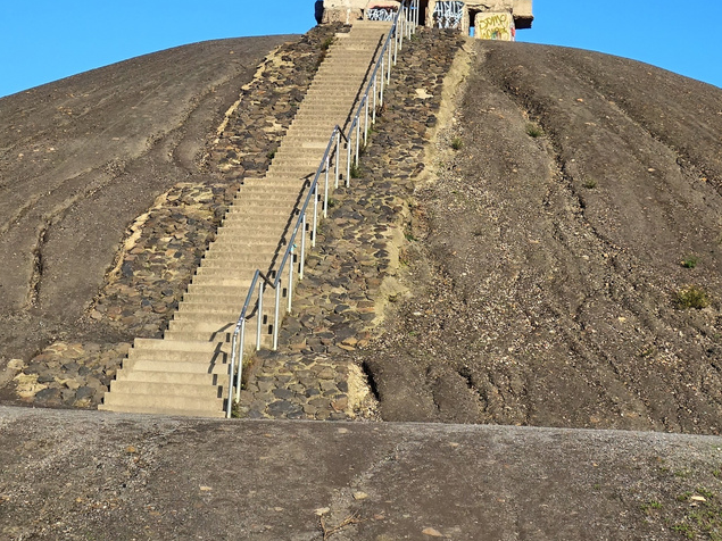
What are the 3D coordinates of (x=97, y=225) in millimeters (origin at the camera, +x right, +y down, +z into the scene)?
(-5221, -888, 22944)

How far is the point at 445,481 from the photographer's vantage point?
42.2ft

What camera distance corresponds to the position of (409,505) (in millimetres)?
12313

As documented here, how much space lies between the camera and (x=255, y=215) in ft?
75.1

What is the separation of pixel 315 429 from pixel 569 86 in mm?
18819

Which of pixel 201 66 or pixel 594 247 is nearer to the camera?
pixel 594 247

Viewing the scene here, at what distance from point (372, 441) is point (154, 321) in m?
6.91

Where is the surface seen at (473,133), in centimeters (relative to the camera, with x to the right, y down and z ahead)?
(261, -321, 2734)

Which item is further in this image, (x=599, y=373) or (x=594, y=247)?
(x=594, y=247)

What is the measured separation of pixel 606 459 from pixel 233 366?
21.5ft

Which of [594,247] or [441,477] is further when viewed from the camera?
[594,247]

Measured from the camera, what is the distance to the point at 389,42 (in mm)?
31077

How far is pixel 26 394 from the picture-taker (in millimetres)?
17726

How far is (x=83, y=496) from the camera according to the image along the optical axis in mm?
12384

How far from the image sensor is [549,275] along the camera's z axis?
2155 centimetres

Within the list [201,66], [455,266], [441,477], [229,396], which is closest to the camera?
[441,477]

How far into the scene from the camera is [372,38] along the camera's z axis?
32.6m

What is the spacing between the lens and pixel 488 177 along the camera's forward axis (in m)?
25.2

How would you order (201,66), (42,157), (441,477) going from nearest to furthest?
(441,477)
(42,157)
(201,66)

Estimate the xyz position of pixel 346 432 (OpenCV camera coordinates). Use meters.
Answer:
(-0.19, 1.94, 14.42)

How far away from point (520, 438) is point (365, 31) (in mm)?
20921

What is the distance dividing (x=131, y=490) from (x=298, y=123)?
1575 centimetres

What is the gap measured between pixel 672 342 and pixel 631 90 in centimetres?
1353
